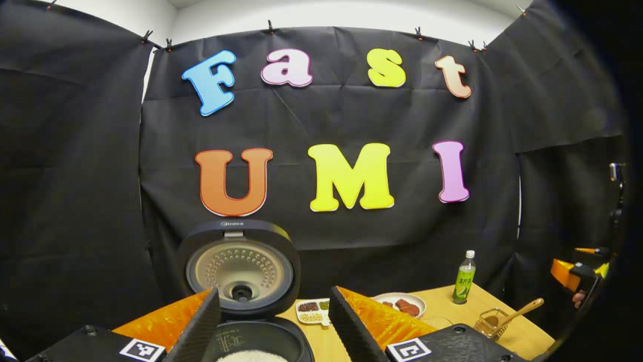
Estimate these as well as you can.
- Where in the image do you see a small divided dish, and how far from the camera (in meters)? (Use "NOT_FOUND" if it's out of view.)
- <312, 312>, 0.691 m
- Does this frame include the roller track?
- No
